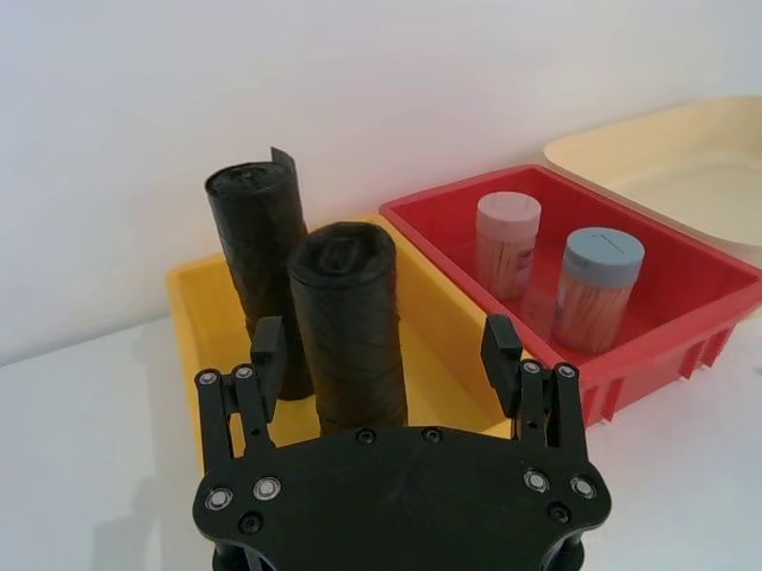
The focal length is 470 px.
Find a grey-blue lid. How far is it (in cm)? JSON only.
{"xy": [601, 256], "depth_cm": 30.3}
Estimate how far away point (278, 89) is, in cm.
36.4
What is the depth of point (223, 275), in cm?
35.3
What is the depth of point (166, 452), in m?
0.29
